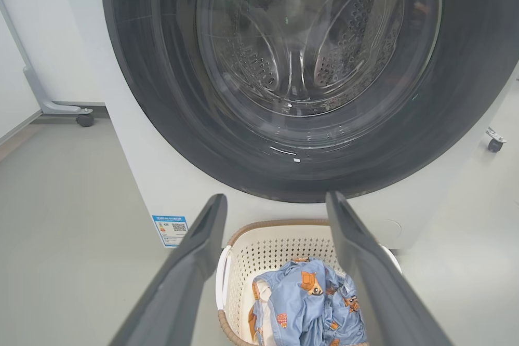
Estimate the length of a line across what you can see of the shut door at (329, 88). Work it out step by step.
True size ≈ 46.5 cm
Edges: (130, 88), (500, 88)
Size in the image = 500 - 130 = 370 px
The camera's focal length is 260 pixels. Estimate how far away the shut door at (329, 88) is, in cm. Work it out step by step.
Distance from the camera = focal length · true size / size in the image = 260 · 46.5 / 370 = 32.7 cm
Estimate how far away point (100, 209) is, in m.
0.686
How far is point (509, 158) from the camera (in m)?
0.970
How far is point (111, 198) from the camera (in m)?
0.717
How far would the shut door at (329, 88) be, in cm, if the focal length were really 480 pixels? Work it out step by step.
Distance from the camera = focal length · true size / size in the image = 480 · 46.5 / 370 = 60.3 cm
